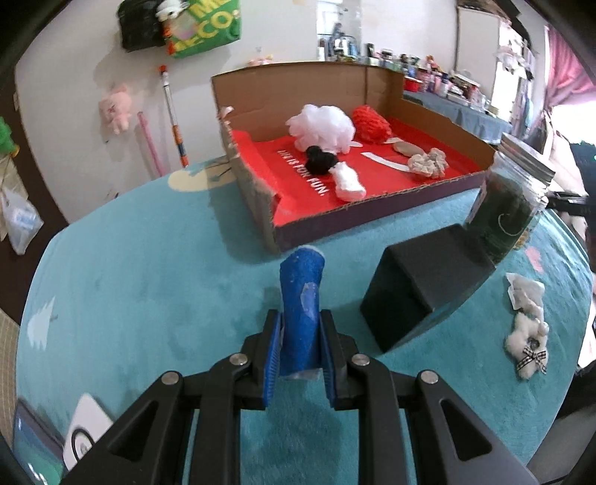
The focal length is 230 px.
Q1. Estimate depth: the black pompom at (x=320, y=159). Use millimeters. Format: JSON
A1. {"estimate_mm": 252}

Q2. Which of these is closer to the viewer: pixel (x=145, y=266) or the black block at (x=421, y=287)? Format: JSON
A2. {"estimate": "black block at (x=421, y=287)"}

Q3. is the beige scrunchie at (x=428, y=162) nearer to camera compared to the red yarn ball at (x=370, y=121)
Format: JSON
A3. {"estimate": true}

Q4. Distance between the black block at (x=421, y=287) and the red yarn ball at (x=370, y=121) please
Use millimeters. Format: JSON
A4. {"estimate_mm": 345}

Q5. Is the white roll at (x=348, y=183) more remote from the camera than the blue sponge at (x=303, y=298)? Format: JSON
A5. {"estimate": true}

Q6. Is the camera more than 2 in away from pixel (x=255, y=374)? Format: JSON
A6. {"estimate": true}

